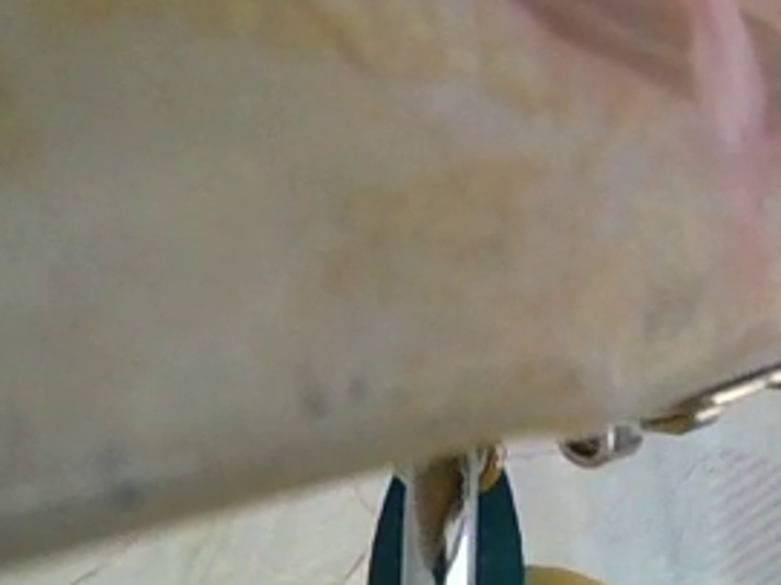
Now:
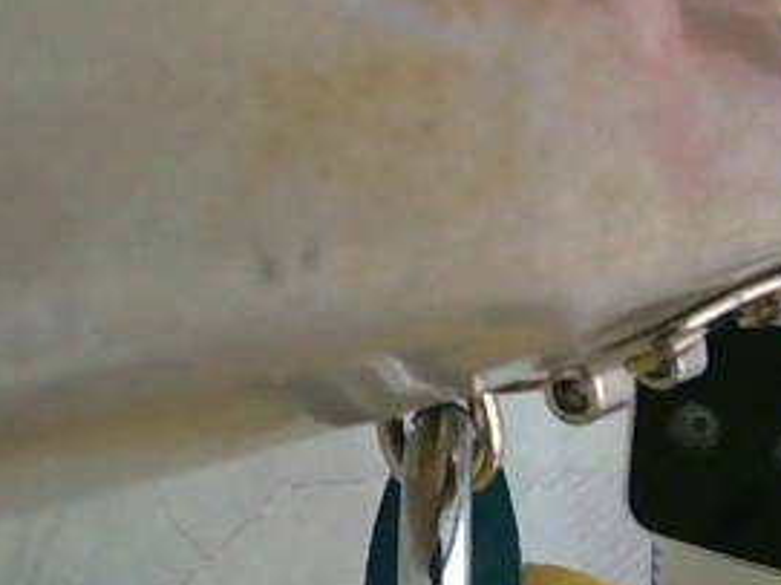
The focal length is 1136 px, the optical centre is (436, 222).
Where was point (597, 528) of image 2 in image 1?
[753, 519]
